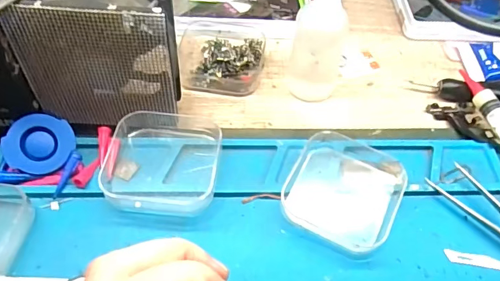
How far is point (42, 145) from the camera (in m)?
0.239
